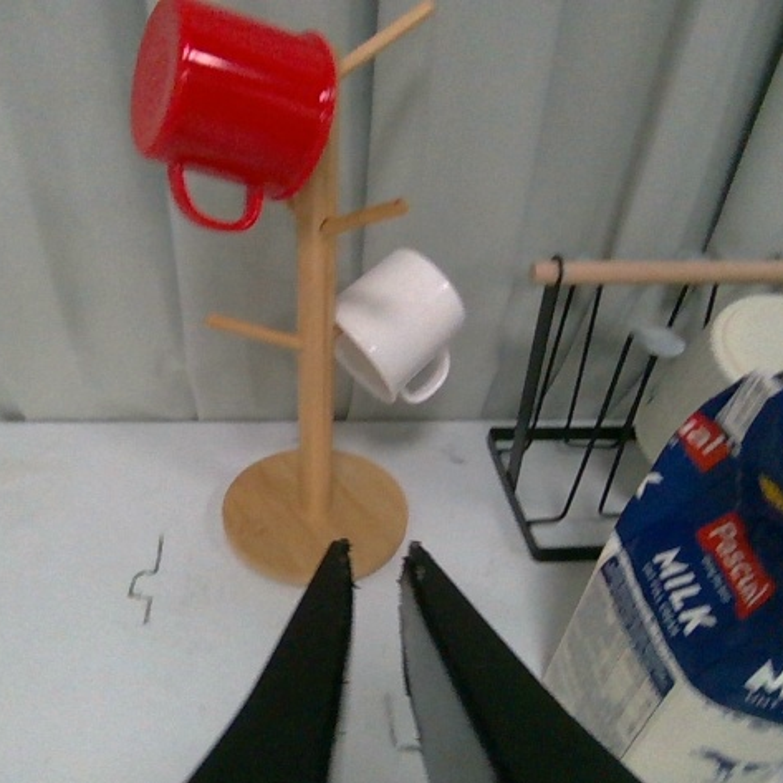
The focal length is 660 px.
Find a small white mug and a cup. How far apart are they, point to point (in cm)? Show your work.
Small white mug: at (399, 315), depth: about 36.6 cm
Cup: at (234, 91), depth: about 25.6 cm
Gap in the image plane: about 10.8 cm
Depth gap = 36.6 - 25.6 = 11.0 cm
Total distance = sqrt(gap in the image plane^2 + depth gap^2) = sqrt(10.8^2 + 11.0^2) = 15.4 cm
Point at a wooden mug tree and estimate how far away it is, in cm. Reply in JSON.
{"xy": [315, 495], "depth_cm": 42.9}
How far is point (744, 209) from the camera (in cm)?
42.2
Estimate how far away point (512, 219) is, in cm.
42.8
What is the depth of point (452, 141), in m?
0.391
